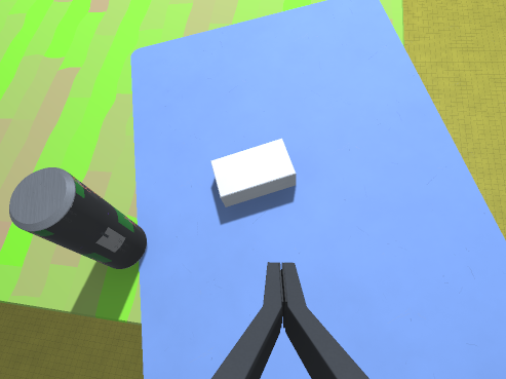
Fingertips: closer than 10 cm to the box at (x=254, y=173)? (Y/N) N
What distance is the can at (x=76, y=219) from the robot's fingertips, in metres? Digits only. 0.184
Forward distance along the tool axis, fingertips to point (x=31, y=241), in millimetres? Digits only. 204
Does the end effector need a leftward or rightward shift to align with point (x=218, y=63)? left
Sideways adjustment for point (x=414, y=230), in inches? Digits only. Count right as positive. 5.8
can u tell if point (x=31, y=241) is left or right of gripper left
